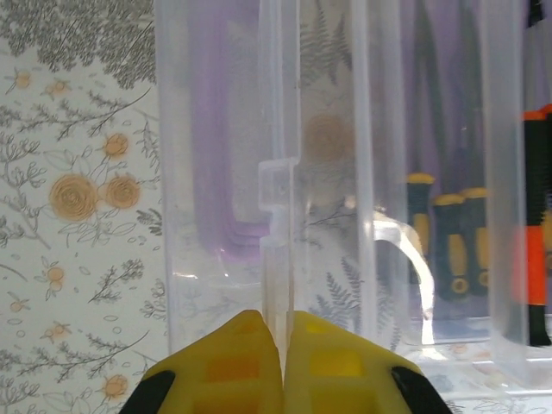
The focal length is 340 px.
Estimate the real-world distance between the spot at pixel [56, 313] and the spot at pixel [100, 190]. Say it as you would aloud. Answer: eleven centimetres
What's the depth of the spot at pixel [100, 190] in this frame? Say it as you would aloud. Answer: twenty-eight centimetres
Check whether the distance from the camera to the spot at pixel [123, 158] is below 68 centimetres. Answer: yes
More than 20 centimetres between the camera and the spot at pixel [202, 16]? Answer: yes
